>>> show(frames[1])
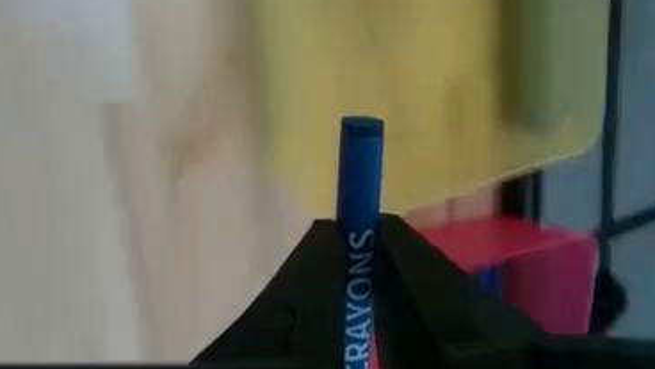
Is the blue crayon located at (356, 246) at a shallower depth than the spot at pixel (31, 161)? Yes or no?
yes
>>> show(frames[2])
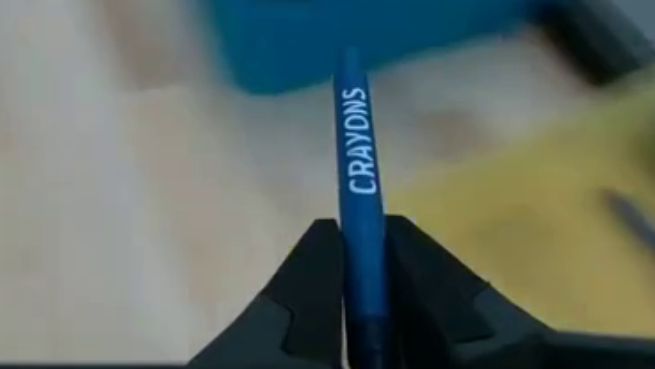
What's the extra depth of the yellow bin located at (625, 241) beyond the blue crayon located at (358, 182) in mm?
163 millimetres
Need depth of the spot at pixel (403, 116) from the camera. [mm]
278 millimetres
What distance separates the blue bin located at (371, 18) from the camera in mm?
241 millimetres
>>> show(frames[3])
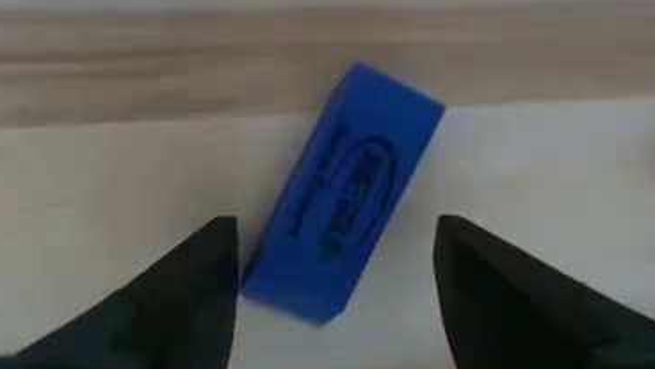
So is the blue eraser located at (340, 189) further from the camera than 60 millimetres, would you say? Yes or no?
yes
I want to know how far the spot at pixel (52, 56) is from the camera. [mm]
96 millimetres
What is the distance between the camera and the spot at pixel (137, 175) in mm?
104 millimetres
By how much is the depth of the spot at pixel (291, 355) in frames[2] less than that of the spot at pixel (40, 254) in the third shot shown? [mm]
44 millimetres
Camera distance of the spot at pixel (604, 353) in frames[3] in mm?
66 millimetres
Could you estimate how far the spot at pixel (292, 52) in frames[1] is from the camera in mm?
246 millimetres
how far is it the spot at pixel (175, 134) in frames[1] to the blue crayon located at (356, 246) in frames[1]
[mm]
193 millimetres
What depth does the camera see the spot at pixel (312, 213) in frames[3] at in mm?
104 millimetres
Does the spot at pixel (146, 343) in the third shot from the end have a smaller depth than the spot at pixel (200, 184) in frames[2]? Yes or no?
no
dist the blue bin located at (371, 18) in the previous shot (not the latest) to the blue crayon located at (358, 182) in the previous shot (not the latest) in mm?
156 millimetres
